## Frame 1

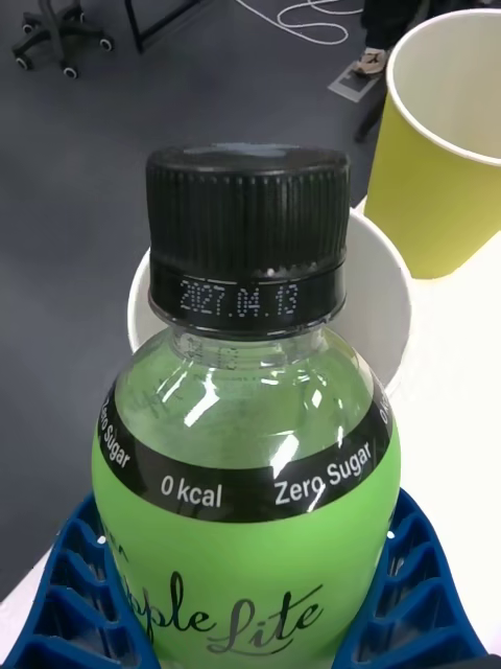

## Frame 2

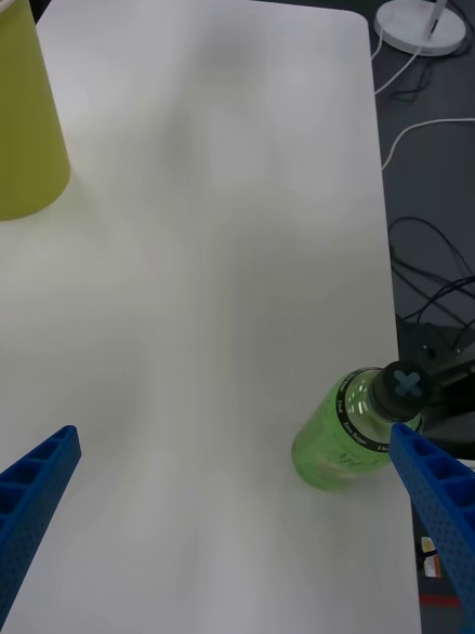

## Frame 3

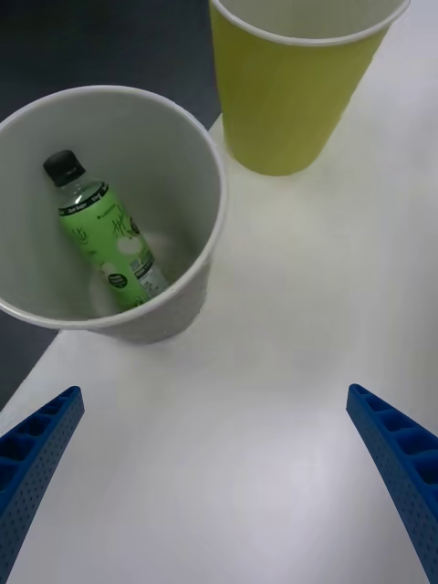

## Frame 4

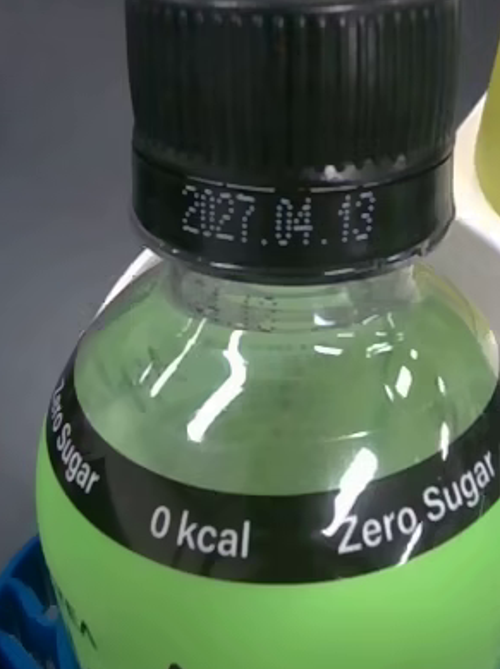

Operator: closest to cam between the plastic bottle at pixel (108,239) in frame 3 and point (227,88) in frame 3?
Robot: The plastic bottle at pixel (108,239) in frame 3
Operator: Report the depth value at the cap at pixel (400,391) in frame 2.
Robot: 0.23 m
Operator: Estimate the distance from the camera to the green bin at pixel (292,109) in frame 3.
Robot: 0.40 m
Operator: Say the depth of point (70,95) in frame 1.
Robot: 1.84 m
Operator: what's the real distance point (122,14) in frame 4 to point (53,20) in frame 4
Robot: 0.16 m
